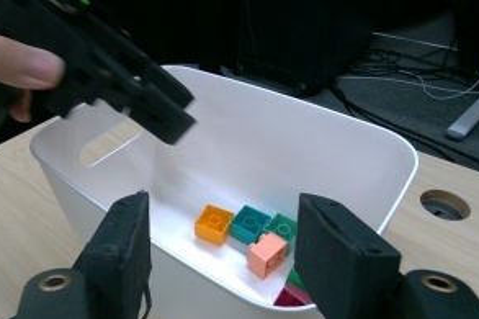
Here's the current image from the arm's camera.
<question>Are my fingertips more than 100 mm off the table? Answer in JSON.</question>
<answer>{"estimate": true}</answer>
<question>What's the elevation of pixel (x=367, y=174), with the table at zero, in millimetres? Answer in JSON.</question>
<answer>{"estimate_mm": 108}</answer>
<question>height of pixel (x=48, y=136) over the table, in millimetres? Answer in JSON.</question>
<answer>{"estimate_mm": 142}</answer>
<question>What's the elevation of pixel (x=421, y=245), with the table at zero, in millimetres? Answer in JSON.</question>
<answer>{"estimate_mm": 0}</answer>
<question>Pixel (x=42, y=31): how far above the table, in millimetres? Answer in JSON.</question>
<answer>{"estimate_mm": 247}</answer>
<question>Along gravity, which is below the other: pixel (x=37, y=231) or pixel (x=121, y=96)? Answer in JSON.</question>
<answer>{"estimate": "pixel (x=37, y=231)"}</answer>
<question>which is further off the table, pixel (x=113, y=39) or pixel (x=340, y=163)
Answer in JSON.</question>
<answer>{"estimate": "pixel (x=113, y=39)"}</answer>
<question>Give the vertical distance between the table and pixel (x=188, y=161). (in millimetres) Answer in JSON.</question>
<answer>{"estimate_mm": 36}</answer>
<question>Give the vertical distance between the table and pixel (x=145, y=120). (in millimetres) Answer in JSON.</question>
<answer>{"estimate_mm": 188}</answer>
